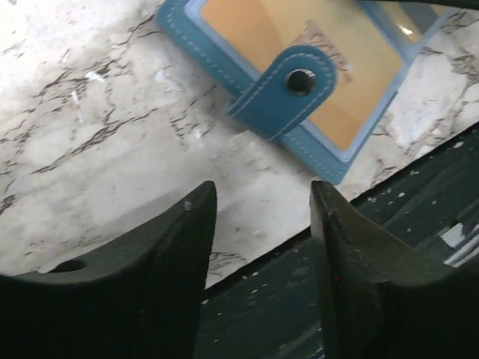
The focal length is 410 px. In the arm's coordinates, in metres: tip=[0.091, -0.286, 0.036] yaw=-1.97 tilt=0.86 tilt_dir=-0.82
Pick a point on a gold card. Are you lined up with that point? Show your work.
Gold card: pixel (280, 5)
Going straight down, the gripper lands at: (236, 175)
Offset right in the picture ≈ 0.014 m
Offset up in the picture ≈ 0.070 m
Picture right, in the arm's axes = (cos(yaw), sin(yaw)) = (cos(-1.97), sin(-1.97)) = (-0.389, -0.921)
Picture up, in the arm's axes = (-sin(yaw), cos(yaw)) = (0.921, -0.389)
Move = offset right * picture right + offset up * picture up = 0.014 * (-0.389, -0.921) + 0.070 * (0.921, -0.389) = (0.059, -0.040) m
New position = tip + move = (0.091, -0.286) + (0.059, -0.040) = (0.150, -0.326) m
Distance to move = sqrt(0.059^2 + (-0.040)^2) = 0.071 m
Lined up (within 0.02 m)? 0.071 >= 0.02, so no
